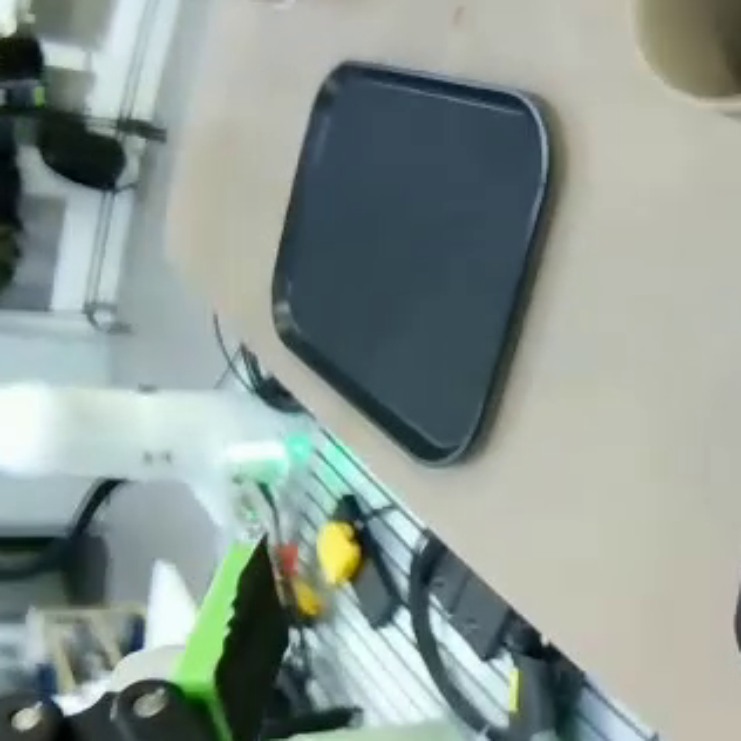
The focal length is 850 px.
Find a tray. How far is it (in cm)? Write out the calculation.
Pixel: (420, 184)
Edge pixels: (368, 418), (448, 78)
Size in pixels = √((448 - 368)² + (418 - 78)²) = 349 px
Actual size ≈ 26.4 cm
Depth = focal length · actual size / size in pixels = 850 · 26.4 / 349 = 64.3 cm
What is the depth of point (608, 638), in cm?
45.7
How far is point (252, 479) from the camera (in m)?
1.03
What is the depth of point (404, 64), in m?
0.67
